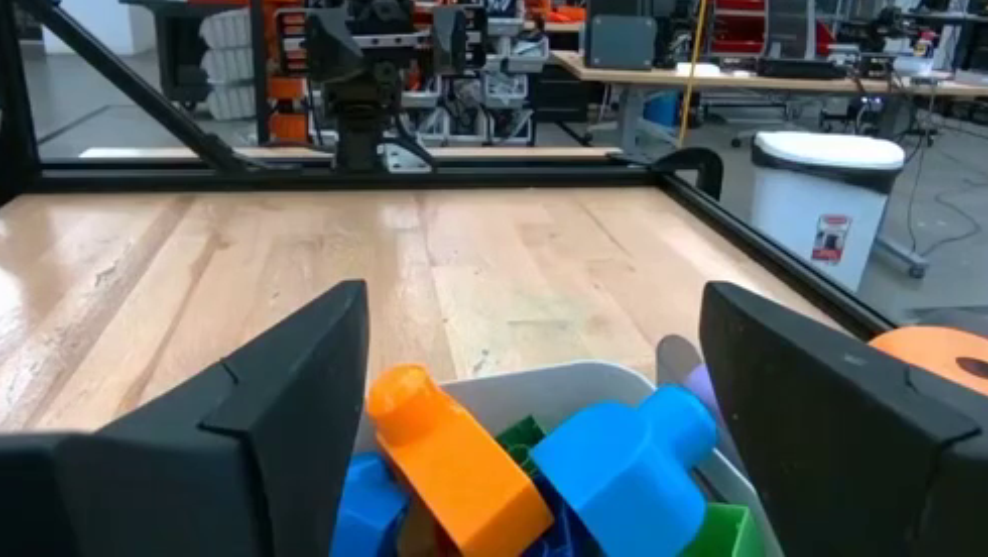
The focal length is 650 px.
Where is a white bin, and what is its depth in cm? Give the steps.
Location: (825, 172)
Endpoints: (757, 174), (880, 219)
Span in the image = √((880 - 757)² + (219 - 174)²) = 131 px
True span ≈ 41.0 cm
Depth = focal length × true span / span in the image = 650 × 41.0 / 131 = 203.4 cm
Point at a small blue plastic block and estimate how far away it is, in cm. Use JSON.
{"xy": [615, 459], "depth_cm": 20.5}
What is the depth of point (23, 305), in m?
0.464
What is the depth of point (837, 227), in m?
2.057
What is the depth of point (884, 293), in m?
2.433
